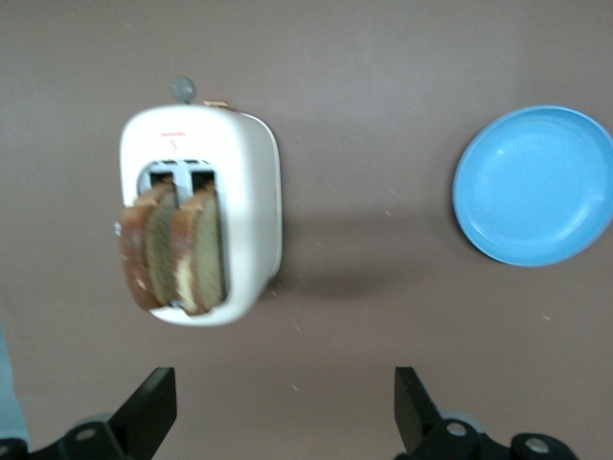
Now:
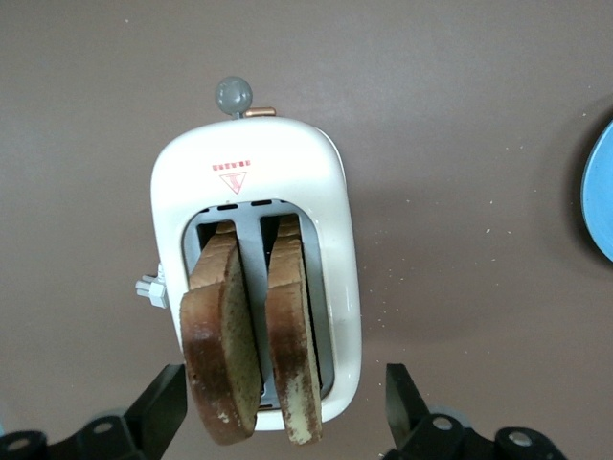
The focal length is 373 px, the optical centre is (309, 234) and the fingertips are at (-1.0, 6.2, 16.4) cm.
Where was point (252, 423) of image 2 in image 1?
[164, 300]
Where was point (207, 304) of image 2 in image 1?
[139, 213]
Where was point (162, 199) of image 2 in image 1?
[127, 153]
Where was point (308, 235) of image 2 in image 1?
[220, 186]
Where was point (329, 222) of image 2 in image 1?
[233, 179]
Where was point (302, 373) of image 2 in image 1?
[189, 260]
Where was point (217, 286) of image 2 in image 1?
[149, 206]
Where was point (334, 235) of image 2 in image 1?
[237, 188]
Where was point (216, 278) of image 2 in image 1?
[151, 202]
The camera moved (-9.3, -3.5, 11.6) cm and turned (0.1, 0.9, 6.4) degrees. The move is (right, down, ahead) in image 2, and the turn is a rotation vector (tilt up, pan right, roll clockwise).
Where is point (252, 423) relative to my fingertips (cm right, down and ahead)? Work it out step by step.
Same point in image 1: (164, 300)
Lens distortion: small
Without the rotation = (164, 300) rotated by (-0.1, -0.9, -6.4) degrees = (166, 317)
Shift in y = 317 - 423 = -106 px
Pixels from centre = 317 - 234 = 83 px
Depth = (focal length * move down - pixels from centre * move ahead) / shift = (373 * (-3.5) - 83 * 11.6) / (-106) = (-1305.5 - 962.8) / (-106) = -2268.3 / (-106) = 21.4 cm
Right of the camera: about -3.3 cm
Down from the camera: about 11.0 cm
Offset = (right, down, depth) - fingertips = (-3.3, 11.0, 21.4) - (-1.0, 6.2, 16.4) = (-2.3, 4.8, 5.0) cm
Would closing now pinch that exact spot? no
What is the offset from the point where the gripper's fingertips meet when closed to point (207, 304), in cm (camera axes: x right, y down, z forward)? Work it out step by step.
Same point in image 1: (139, 213)
Lens distortion: small
Without the rotation = (139, 213) rotated by (-0.1, -0.9, -6.4) degrees = (131, 233)
Shift in x = 131 - 207 = -76 px
Pixels from centre = 131 - 309 = -178 px
Depth = (focal length * move right - pixels from centre * move ahead) / shift = (373 * (-9.3) - (-178) * 11.6) / (-76) = (-3468.9 - (-2064.8)) / (-76) = -1404.1 / (-76) = 18.5 cm
Right of the camera = (x - centre x) * depth / focal length = (207 - 309) * 18.5 / 373 = -5.1 cm
Down from the camera = (y - centre y) * depth / focal length = (304 - 234) * 18.5 / 373 = 3.5 cm
Offset = (right, down, depth) - fingertips = (-5.1, 3.5, 18.5) - (-1.0, 6.2, 16.4) = (-4.1, -2.7, 2.1) cm
Would closing now pinch that exact spot? no
